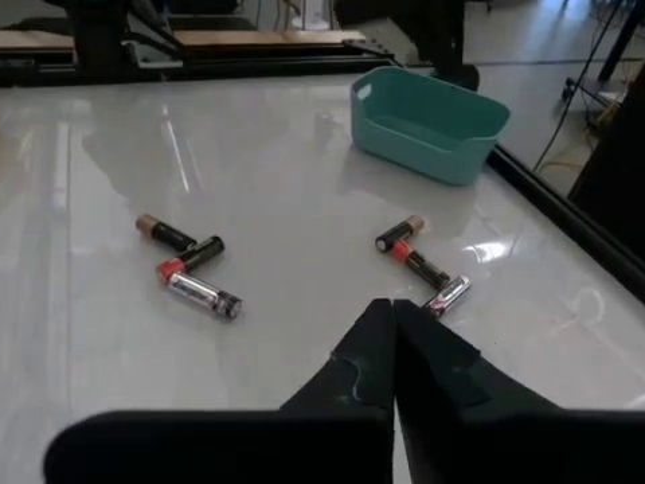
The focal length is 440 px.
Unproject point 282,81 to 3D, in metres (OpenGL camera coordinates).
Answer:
(-0.051, 0.211, -0.577)

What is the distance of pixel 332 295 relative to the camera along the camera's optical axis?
0.311 m

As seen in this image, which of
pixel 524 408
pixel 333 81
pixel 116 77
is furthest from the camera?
pixel 333 81

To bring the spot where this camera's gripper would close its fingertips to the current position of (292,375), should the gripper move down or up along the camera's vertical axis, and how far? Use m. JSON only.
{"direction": "down", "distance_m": 0.061}

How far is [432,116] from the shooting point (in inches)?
19.13

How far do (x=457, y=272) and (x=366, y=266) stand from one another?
0.241 feet

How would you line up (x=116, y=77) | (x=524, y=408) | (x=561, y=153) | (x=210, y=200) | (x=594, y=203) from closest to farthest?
(x=524, y=408)
(x=210, y=200)
(x=116, y=77)
(x=594, y=203)
(x=561, y=153)

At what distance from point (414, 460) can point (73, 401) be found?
224 mm

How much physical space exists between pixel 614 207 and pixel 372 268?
4.950 feet

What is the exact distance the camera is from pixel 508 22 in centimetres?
410.2

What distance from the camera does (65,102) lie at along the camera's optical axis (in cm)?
47.8

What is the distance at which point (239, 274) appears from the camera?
1.041ft

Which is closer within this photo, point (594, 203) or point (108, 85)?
point (108, 85)

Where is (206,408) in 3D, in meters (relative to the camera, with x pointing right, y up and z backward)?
(-0.063, -0.091, -0.242)

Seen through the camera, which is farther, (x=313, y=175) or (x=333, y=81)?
(x=333, y=81)

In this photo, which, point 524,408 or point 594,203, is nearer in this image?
point 524,408

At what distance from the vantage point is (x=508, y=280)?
0.338 metres

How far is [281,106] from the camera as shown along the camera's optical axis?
520 millimetres

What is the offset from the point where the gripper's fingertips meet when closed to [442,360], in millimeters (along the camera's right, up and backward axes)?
(3, -1, 37)

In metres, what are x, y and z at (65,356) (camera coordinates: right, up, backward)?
(-0.148, -0.066, -0.259)

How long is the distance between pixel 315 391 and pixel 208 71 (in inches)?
22.13

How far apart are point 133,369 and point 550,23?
513.2 centimetres

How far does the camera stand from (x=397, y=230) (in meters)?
0.352

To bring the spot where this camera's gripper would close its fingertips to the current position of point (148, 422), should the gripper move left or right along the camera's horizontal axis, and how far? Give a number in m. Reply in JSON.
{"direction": "left", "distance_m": 0.031}

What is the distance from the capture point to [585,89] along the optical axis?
2787 millimetres

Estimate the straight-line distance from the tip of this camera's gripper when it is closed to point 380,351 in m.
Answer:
0.033

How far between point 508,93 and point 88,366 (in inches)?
122.03
